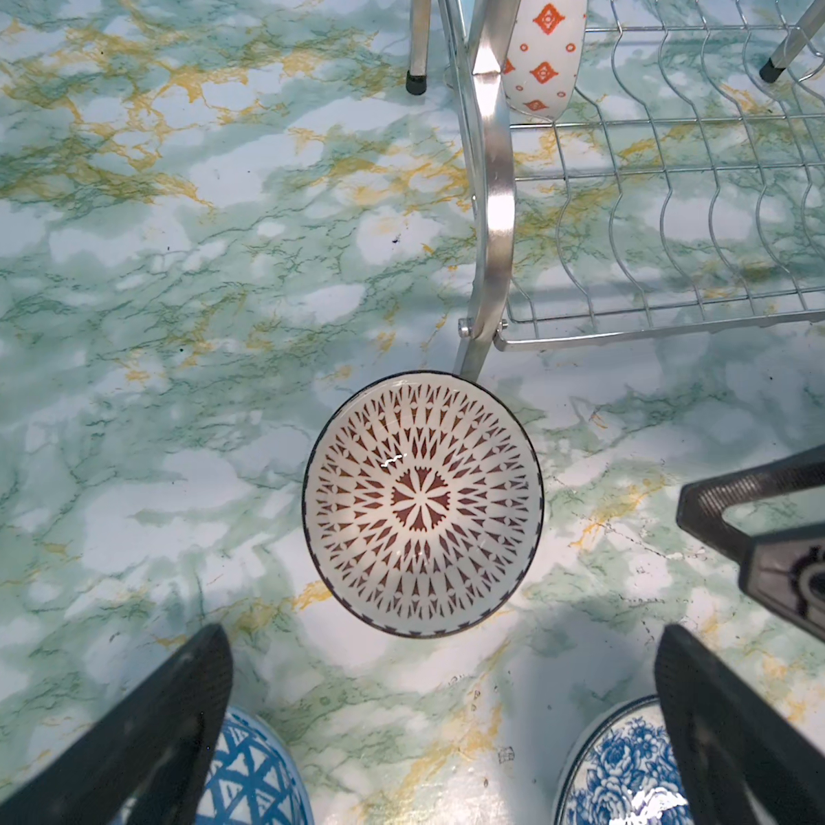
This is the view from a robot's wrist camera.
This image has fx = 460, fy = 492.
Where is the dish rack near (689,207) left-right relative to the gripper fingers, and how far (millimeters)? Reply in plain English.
I need to move sideways to line up with the dish rack, and the move is 197mm right.
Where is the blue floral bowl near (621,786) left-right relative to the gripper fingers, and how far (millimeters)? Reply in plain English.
I need to move sideways to line up with the blue floral bowl near (621,786), and the move is 95mm right.
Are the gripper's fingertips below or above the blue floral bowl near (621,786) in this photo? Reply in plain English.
The gripper's fingertips appear above the blue floral bowl near (621,786) in the photo.
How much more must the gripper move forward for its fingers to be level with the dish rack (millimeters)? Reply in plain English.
Only counting the approach direction, the dish rack is forward of the fingertip plane by 315mm.
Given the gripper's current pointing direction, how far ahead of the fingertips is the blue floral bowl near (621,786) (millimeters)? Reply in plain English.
The forward distance from the fingertips along the tool axis to the blue floral bowl near (621,786) is 62mm.
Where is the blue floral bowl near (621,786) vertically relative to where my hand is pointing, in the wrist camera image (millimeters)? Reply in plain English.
In the end effector frame, the vertical misalignment between the approach axis and the blue floral bowl near (621,786) is 188mm down.
